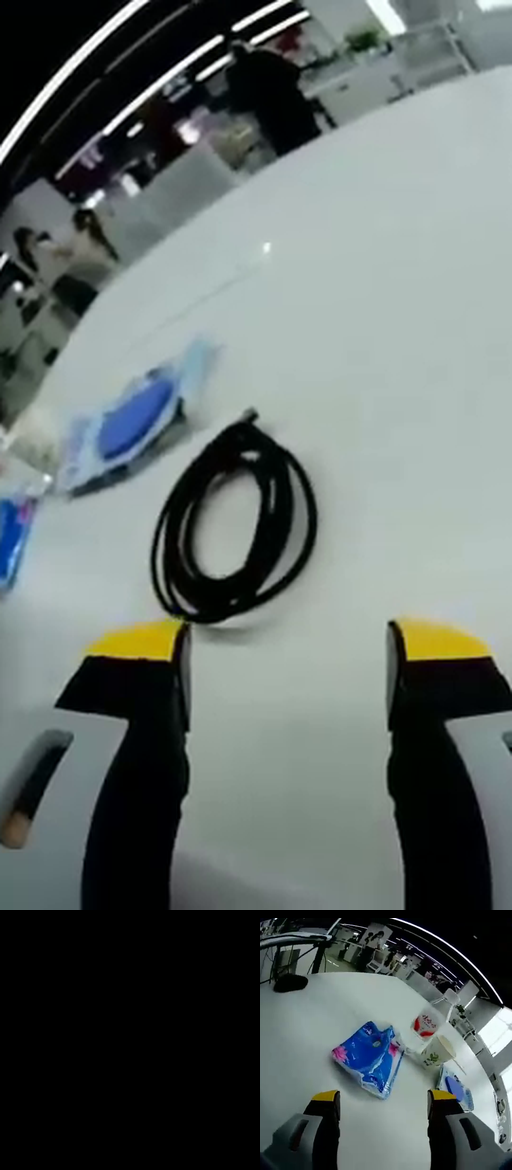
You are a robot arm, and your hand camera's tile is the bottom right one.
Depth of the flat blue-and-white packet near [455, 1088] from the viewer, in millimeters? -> Around 271 mm
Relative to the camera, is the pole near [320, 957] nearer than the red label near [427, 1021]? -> No
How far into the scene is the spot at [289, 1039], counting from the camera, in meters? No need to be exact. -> Around 0.13 m
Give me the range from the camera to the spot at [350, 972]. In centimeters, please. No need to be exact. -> Around 42 cm
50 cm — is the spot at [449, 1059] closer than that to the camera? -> Yes
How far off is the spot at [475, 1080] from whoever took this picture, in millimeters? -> Around 476 mm
